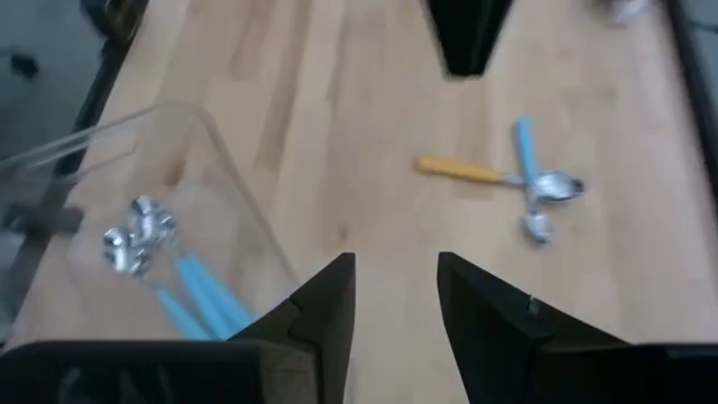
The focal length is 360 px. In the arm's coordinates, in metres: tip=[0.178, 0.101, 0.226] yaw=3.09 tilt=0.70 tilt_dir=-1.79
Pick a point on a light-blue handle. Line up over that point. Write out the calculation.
Light-blue handle: at (524, 132)
Going straight down, the gripper lands at: (336, 308)
Error right in the image: about 0.224 m
Error up in the image: about 0.208 m
Image right, in the arm's axes = (cos(yaw), sin(yaw)) = (cos(3.09), sin(3.09)) = (-0.999, 0.052)
Image up, in the arm's axes = (-sin(yaw), cos(yaw)) = (-0.052, -0.999)
Move = error right * image right + error up * image up = 0.224 * (-0.999, 0.052) + 0.208 * (-0.052, -0.999) = (-0.235, -0.196) m
New position = tip + move = (0.178, 0.101) + (-0.235, -0.196) = (-0.057, -0.095) m
Length of the move = sqrt((-0.235)^2 + (-0.196)^2) = 0.306 m
Lined up already (within 0.02 m)? 0.306 >= 0.02, so no
